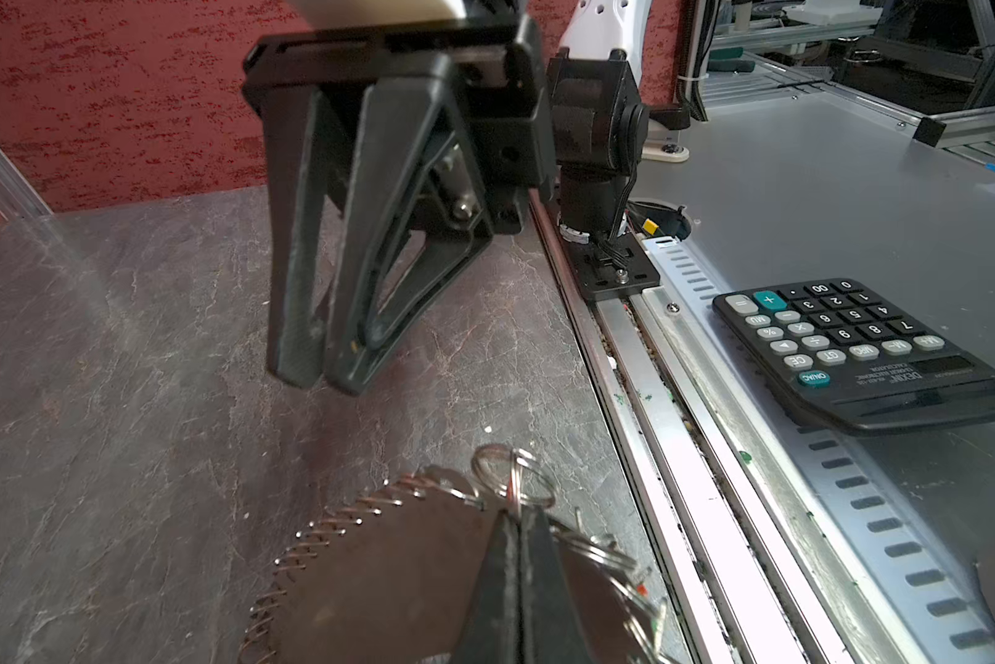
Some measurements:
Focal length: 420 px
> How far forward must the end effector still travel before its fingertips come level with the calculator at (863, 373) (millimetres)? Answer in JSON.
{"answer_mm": 137}
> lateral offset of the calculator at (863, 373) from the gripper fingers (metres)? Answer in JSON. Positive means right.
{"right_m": 0.207}
